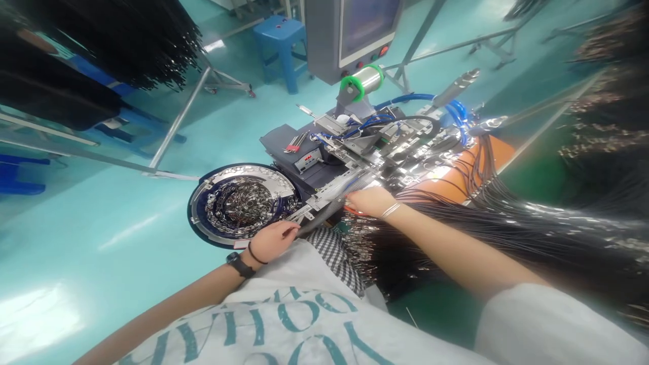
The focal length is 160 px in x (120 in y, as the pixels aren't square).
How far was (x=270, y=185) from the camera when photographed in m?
0.43

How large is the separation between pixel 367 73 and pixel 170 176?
1396 mm

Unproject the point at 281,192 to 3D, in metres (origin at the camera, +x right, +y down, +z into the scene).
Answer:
(-0.095, 0.037, 0.418)

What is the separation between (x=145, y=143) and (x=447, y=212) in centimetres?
207.3

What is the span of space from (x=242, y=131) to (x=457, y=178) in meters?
1.58

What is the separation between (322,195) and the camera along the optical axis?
1.487 feet

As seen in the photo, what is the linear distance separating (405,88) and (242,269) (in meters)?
1.84

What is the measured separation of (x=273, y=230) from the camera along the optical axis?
12.65 inches

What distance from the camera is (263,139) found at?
0.57 meters

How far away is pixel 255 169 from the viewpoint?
0.45 m

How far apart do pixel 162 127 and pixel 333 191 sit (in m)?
1.76

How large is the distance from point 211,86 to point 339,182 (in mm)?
1806

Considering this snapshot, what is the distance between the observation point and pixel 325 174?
2.010 feet

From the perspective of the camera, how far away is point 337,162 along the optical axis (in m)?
0.59

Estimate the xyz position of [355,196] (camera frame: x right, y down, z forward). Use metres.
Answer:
(0.079, 0.043, 0.337)

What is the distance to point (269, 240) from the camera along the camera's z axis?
1.017 feet

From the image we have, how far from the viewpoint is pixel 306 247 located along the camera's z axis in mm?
389

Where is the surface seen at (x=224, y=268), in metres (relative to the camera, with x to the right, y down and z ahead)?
(-0.161, 0.198, 0.274)
